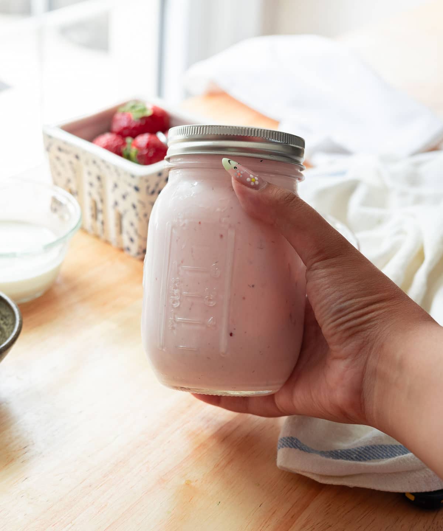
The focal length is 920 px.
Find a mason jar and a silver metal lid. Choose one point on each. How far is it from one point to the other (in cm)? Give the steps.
Mason jar: at (222, 267), depth ≈ 43.5 cm
Silver metal lid: at (235, 142), depth ≈ 43.8 cm
Offset across the image ≈ 6.0 cm
Depth offset = 43.8 - 43.5 = 0.3 cm
Distance = sqrt(offset across the image^2 + depth offset^2) = sqrt(6.0^2 + 0.3^2) = 6.0 cm
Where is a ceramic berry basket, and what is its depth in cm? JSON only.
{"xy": [107, 178], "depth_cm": 65.7}
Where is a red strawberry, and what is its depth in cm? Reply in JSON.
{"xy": [138, 119], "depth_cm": 70.1}
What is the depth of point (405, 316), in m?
0.439
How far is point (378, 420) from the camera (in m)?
0.443
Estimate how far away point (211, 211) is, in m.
0.437
